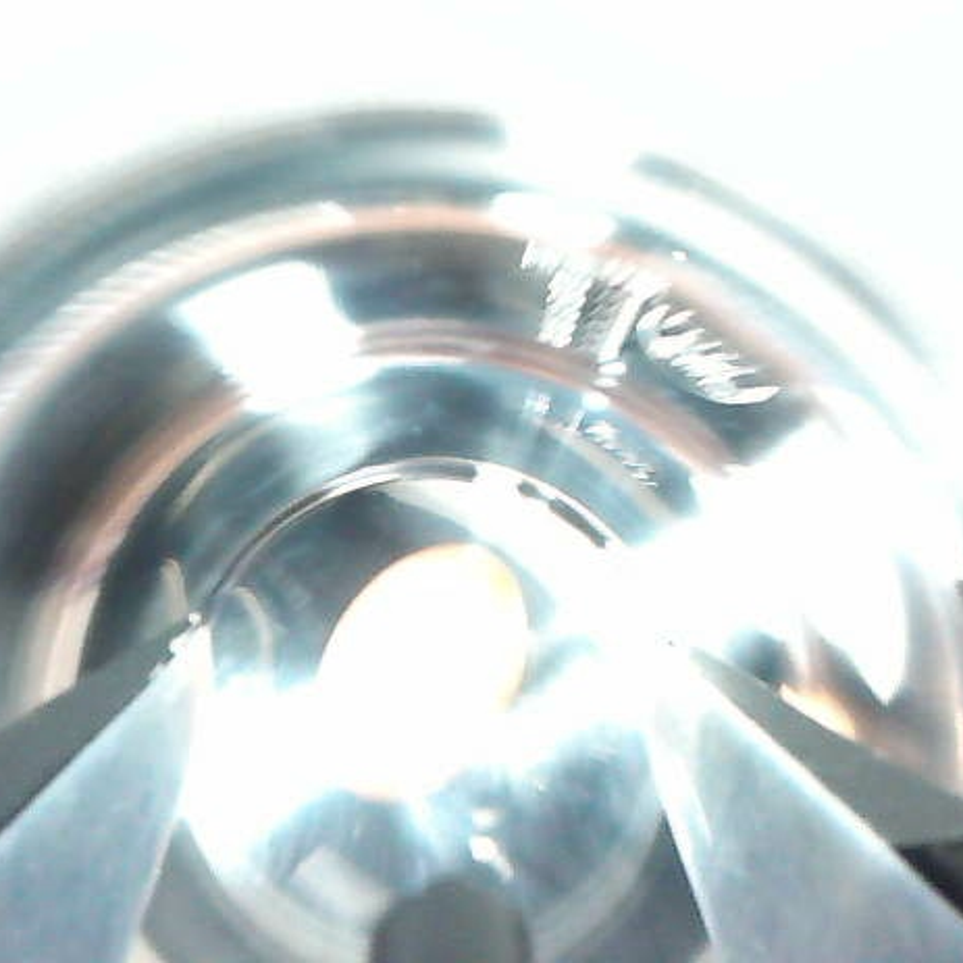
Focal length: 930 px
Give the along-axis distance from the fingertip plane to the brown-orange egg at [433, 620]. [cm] 11.6 centimetres along the approach axis.
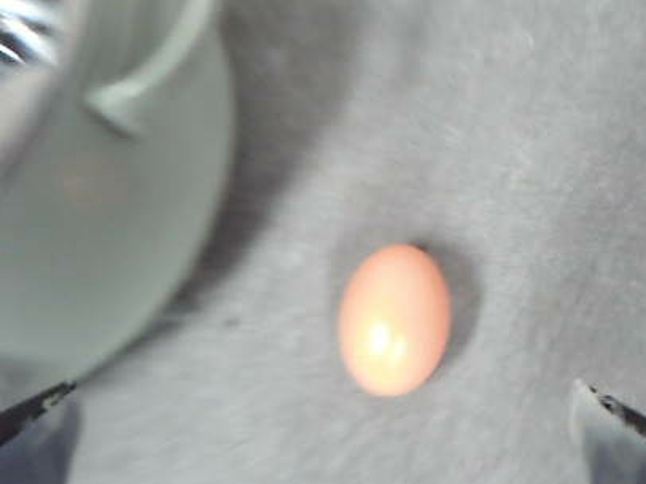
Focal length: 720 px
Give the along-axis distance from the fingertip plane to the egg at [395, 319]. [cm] 12.7 centimetres along the approach axis.
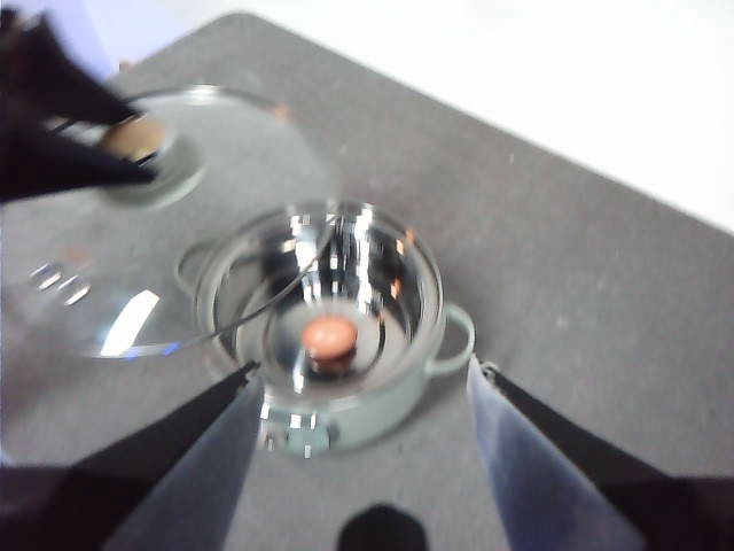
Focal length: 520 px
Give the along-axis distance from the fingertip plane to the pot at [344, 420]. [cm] 25.9 centimetres along the approach axis.
